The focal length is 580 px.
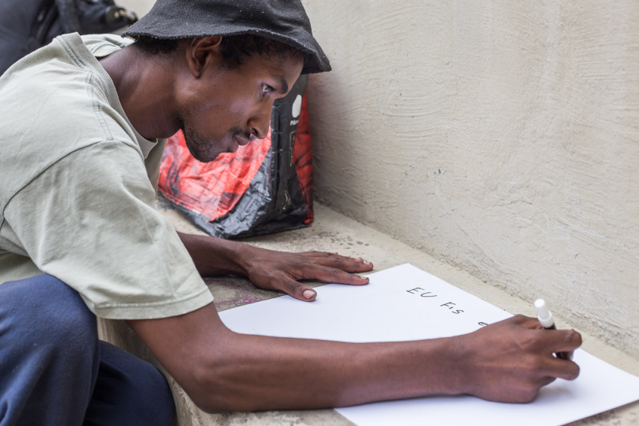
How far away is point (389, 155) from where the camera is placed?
1.51 metres

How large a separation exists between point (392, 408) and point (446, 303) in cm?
36

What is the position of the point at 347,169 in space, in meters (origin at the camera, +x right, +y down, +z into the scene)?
(0.08, -0.13, 1.71)

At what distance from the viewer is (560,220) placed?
1.07 metres

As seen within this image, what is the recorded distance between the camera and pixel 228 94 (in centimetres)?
109

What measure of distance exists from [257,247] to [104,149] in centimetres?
73

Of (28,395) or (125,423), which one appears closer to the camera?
(28,395)

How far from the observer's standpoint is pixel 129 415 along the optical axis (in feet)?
3.44

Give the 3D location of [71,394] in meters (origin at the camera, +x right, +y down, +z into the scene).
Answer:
(-0.36, 0.26, 0.84)

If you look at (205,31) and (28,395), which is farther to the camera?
(205,31)

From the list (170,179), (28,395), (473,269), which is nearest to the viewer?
(28,395)

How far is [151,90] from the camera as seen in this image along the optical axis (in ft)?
3.65

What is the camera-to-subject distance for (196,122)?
3.72 ft

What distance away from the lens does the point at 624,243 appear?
962 mm

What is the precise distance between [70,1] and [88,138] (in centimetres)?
153

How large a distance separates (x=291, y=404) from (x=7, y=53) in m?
1.73

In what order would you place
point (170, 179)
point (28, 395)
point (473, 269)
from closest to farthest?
point (28, 395)
point (473, 269)
point (170, 179)

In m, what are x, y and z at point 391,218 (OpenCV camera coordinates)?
(0.19, 0.02, 1.56)

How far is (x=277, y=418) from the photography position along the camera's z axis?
2.84 ft

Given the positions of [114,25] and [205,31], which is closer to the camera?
[205,31]

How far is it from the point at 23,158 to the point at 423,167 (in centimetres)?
88

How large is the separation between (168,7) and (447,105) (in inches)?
24.2

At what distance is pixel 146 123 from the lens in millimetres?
1175
